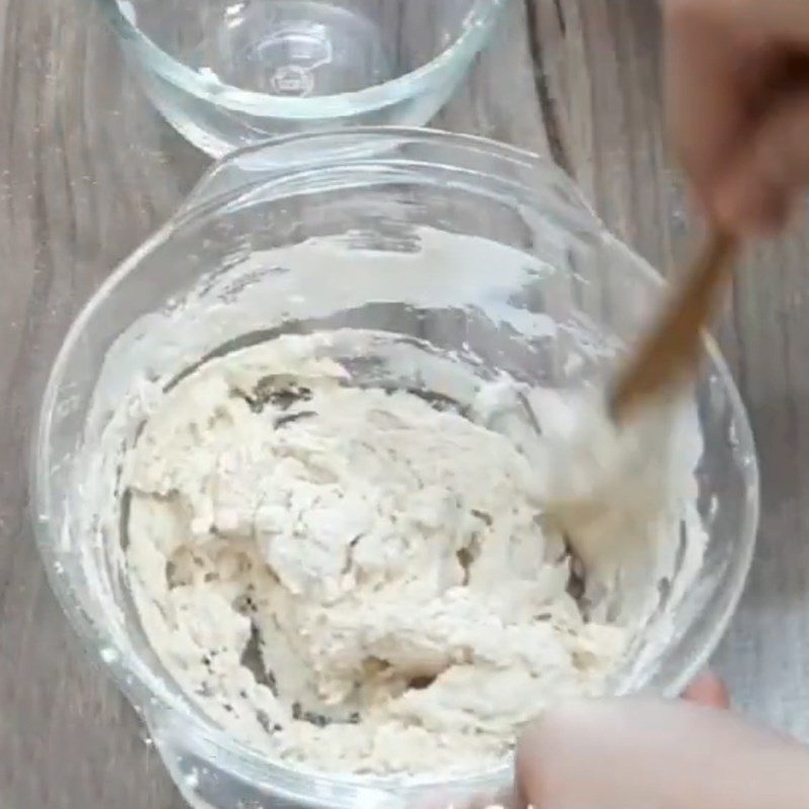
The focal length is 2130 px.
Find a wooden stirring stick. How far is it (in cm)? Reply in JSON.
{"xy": [676, 332], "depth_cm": 62.4}
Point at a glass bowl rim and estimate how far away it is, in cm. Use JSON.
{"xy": [181, 708], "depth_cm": 64.3}
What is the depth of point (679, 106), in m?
0.568
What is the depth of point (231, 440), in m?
0.748
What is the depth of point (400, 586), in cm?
72.8
